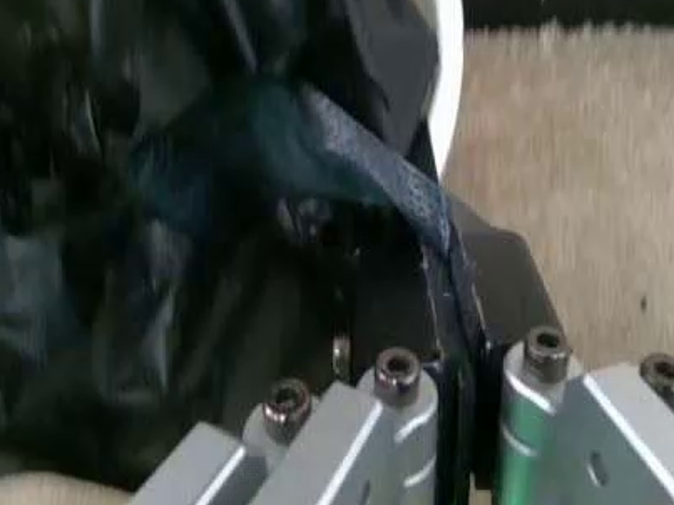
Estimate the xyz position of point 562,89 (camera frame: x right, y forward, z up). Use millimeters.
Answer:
(219, 508, 118)

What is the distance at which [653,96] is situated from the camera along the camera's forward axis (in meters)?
0.490

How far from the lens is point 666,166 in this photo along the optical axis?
0.462 metres

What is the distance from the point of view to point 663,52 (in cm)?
50.4

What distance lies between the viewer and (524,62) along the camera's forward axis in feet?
1.732

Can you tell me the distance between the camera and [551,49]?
0.528 metres

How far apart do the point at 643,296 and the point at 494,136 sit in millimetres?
169

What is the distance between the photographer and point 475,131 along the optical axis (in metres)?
0.517

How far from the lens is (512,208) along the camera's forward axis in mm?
474

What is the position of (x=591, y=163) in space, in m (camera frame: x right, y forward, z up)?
(0.230, 0.475, 0.060)

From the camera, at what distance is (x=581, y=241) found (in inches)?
17.61
